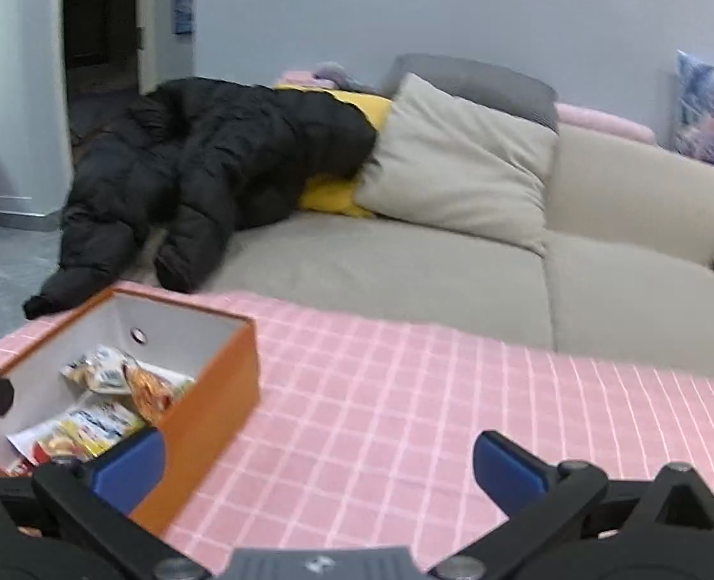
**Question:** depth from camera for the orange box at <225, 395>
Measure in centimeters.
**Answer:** 47.0 cm

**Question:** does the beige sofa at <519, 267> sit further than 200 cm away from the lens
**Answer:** no

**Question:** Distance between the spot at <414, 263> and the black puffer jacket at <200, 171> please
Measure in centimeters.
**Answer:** 44.1 cm

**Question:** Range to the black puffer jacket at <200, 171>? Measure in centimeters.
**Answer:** 84.3 cm

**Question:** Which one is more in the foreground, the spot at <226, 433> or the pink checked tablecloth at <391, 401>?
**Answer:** the spot at <226, 433>

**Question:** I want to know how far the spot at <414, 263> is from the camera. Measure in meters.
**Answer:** 0.918 m

